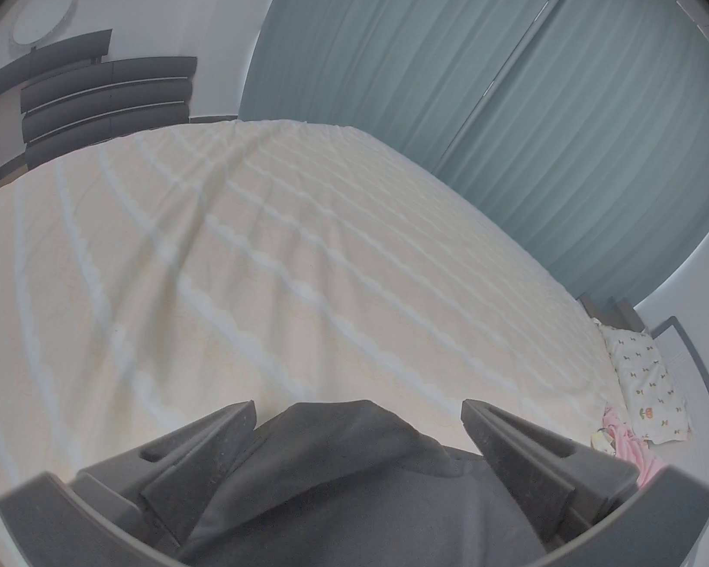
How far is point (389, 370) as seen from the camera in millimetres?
199

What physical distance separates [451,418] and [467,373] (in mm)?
67

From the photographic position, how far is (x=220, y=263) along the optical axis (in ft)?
0.65

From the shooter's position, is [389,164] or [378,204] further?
[389,164]

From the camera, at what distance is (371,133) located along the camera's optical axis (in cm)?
127.9

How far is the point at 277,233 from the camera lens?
0.26m

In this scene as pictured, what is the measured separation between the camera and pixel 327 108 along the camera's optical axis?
4.292ft

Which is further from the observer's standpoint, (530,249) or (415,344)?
(530,249)

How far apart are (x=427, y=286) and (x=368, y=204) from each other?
20.0 centimetres

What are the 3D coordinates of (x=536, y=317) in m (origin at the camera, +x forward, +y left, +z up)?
(0.443, -0.436, -0.078)

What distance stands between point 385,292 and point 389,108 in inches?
54.75

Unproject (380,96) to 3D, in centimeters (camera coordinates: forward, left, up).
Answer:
(113.0, -15.4, 113.7)

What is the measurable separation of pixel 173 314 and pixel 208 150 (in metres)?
0.33

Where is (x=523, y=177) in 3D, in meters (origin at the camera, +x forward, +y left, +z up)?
(0.998, -0.934, 0.602)

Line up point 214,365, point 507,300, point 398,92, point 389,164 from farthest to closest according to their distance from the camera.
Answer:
point 398,92
point 389,164
point 507,300
point 214,365

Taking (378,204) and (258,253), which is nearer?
(258,253)

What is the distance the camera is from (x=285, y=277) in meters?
0.22

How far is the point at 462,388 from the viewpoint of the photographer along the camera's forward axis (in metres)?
0.22

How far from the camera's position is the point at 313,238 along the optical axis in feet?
0.92

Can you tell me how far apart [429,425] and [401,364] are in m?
0.06

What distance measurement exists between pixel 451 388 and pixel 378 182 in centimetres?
49.0

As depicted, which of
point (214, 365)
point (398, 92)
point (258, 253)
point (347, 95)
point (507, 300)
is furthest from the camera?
point (347, 95)

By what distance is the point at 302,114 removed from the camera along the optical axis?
140.1cm
